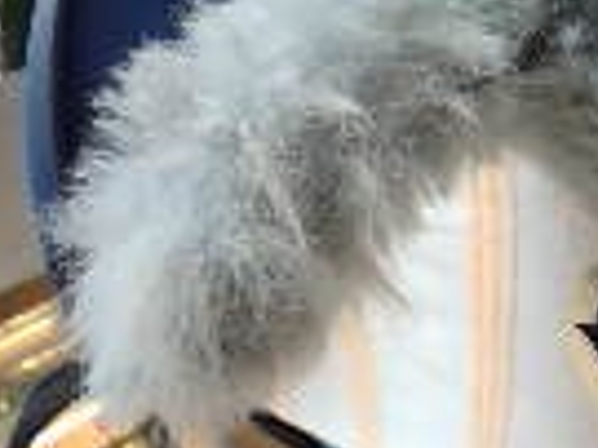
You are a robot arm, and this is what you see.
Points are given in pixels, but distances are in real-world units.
Pixel (440, 423) lies at a distance from pixel (498, 317) of about 2.3 in.
Looking at pixel (440, 423) and pixel (511, 294), what sits nearer the lens is pixel (511, 294).
Pixel (321, 401) is at a depth of 6.9 in.
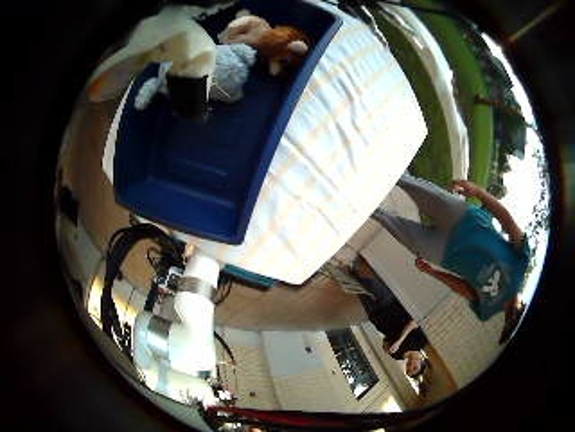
Pixel (308, 193) lies at a distance from pixel (300, 101) of about 7.3 in.
Looking at pixel (300, 119) and pixel (308, 193), what sits nearer the lens is pixel (300, 119).
Pixel (390, 243) is at a depth of 56.5 in.
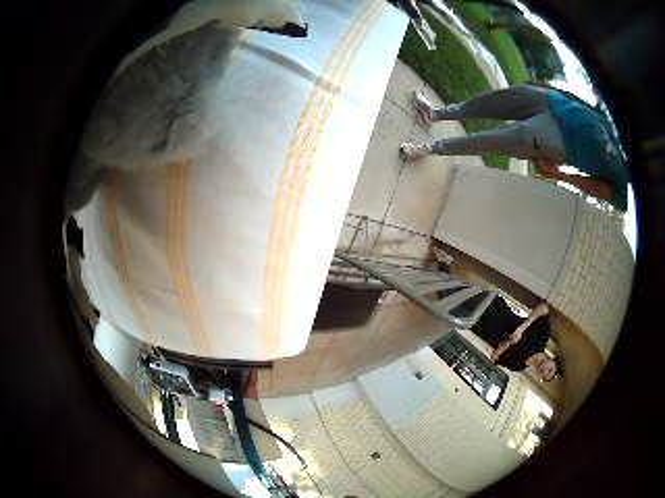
Pixel (381, 320) lies at a distance from pixel (406, 171) of about 59.4 in.
Pixel (406, 171) is at a depth of 40.7 in.
